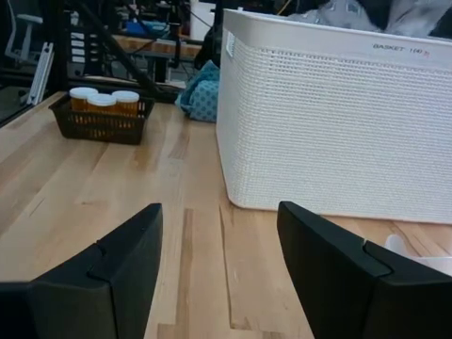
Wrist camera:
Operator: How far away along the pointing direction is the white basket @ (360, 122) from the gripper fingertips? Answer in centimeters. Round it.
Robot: 22 cm or so.
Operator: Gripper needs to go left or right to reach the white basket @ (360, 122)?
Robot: Hmm, right.
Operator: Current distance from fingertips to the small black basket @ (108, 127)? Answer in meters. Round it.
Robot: About 0.41 m.
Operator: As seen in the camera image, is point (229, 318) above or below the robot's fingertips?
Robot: In the camera image, point (229, 318) is below the robot's fingertips.
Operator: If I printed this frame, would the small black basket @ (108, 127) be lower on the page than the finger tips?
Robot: No.
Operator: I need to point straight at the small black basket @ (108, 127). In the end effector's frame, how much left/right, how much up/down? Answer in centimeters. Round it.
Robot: Move the gripper 15 cm left and 5 cm down.
